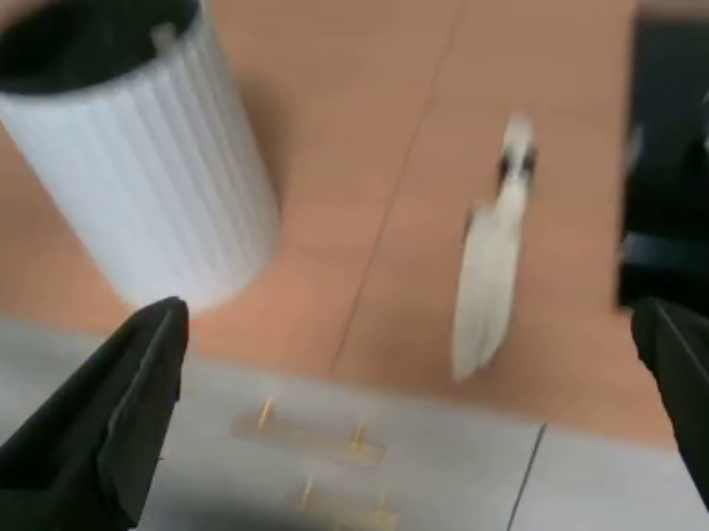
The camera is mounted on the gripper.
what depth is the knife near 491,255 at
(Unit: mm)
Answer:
I'd say 426 millimeters.
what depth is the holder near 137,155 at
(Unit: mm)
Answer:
I'd say 355 millimeters.
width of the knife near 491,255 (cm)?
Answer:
I'd say 4.1 centimeters.
